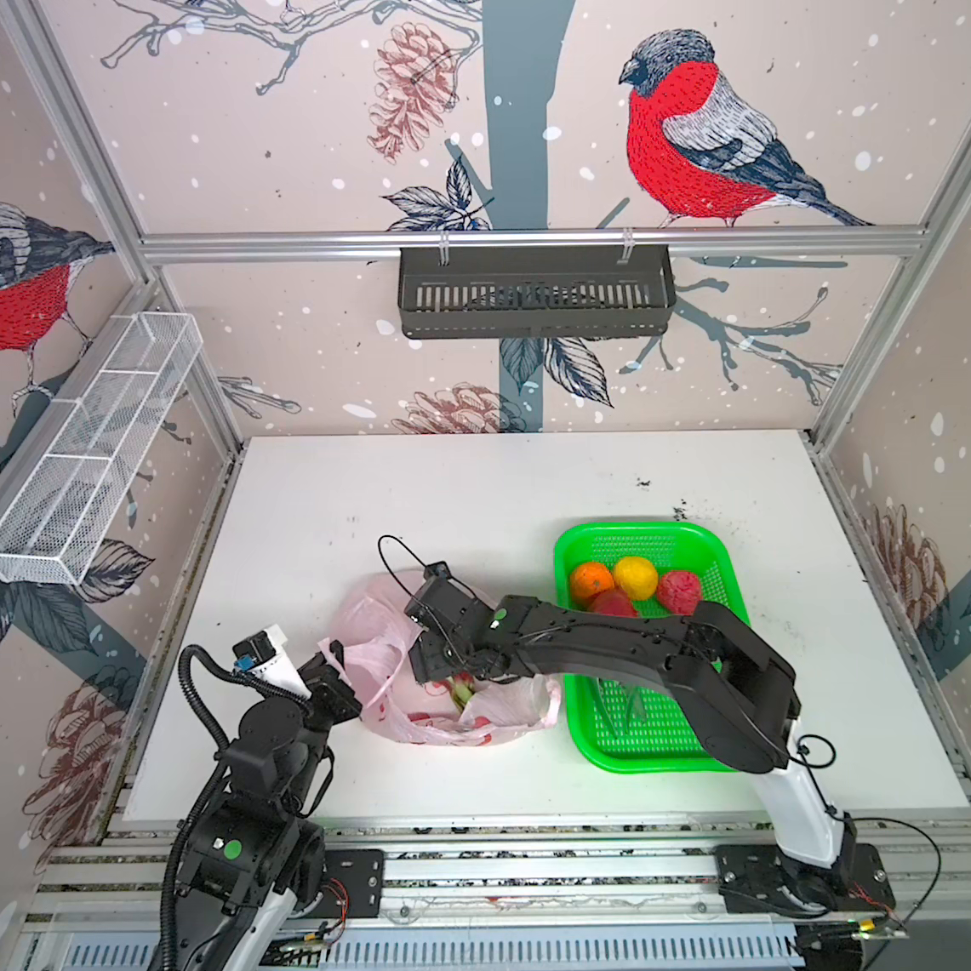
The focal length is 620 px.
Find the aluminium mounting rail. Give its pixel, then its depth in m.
(441, 878), 0.756 m
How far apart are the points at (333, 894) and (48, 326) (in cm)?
79.8
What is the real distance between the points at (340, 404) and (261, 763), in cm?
81.4
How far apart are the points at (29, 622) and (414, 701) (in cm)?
49.6
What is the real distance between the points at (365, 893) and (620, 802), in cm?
33.5
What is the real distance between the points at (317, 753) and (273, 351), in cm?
74.5
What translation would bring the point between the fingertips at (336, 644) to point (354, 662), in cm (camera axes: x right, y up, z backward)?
2.3, -2.2, 0.3
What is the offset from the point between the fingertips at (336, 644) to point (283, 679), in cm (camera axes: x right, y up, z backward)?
-3.1, -1.3, 10.5
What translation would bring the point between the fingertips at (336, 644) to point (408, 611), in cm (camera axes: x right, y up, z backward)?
10.0, 5.5, 6.5
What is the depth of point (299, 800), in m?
0.617
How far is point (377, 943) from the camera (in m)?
0.710
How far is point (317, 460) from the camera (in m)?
1.238
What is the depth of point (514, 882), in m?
0.756
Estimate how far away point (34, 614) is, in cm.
76.5
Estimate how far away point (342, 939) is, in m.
0.708
